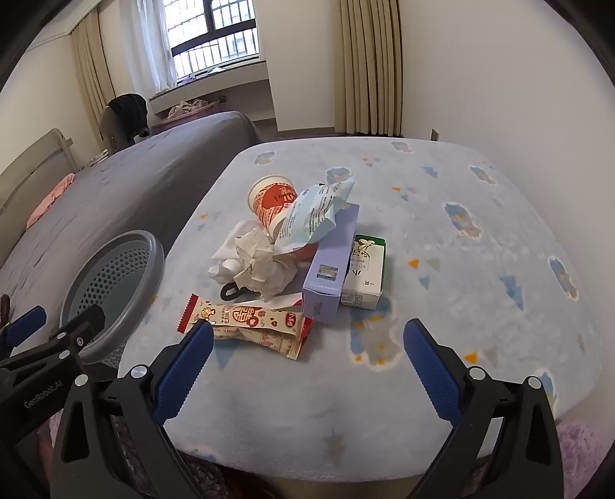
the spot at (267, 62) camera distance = 1.373 m
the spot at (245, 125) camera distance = 1.005 m
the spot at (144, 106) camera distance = 1.352 m
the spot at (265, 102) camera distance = 2.079 m
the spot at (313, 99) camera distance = 1.614 m
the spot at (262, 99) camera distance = 2.051 m
